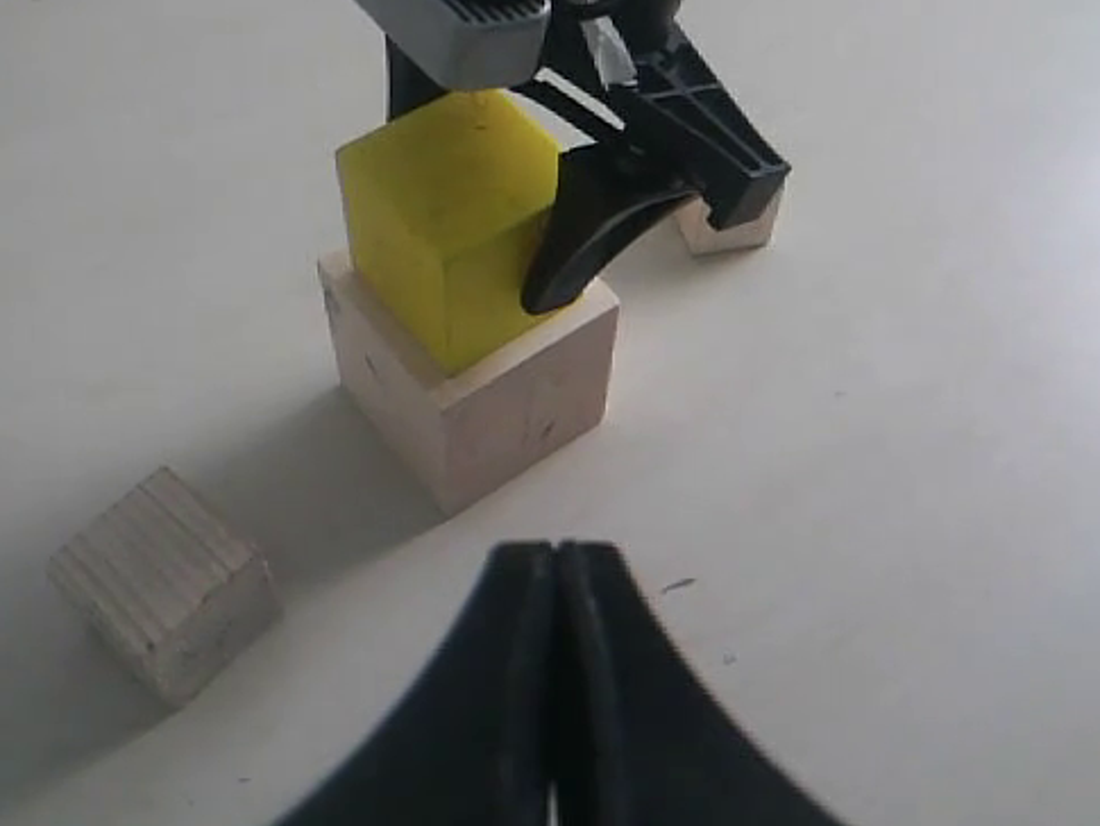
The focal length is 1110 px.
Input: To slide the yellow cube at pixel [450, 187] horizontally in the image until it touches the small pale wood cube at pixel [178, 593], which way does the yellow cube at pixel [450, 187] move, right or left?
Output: left
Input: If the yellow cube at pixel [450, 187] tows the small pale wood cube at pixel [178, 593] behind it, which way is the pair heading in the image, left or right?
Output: right
